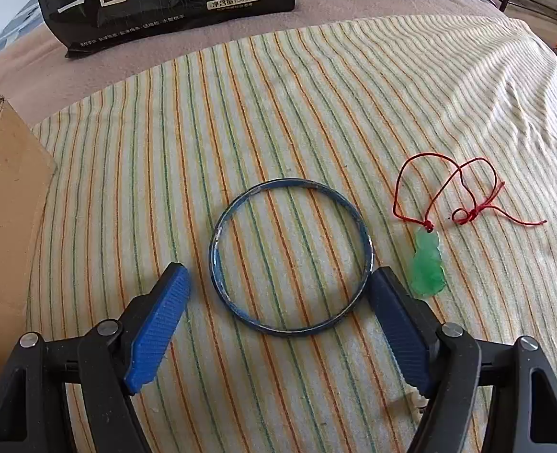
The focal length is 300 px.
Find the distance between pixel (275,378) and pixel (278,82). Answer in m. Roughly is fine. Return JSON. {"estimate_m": 0.16}
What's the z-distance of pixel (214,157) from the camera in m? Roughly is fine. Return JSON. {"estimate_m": 0.15}
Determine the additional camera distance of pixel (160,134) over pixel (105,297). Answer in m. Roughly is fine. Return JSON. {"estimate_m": 0.04}
